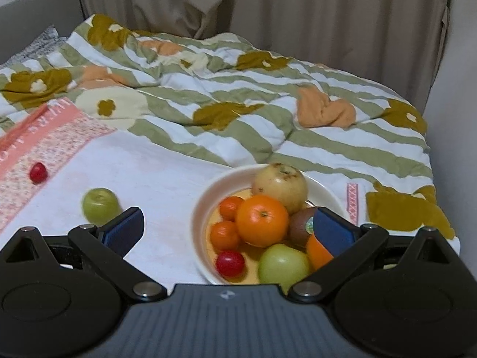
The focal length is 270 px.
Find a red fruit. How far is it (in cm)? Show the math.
Pixel: (229, 262)
Edges: (215, 264), (245, 264)
Span in the image = 245 - 215 = 30 px
Actual span: about 3.1 cm
Depth = focal length * actual span / span in the image = 270 * 3.1 / 30 = 27.9 cm
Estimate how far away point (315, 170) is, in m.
0.670
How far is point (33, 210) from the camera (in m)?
0.326
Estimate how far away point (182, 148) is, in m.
0.686
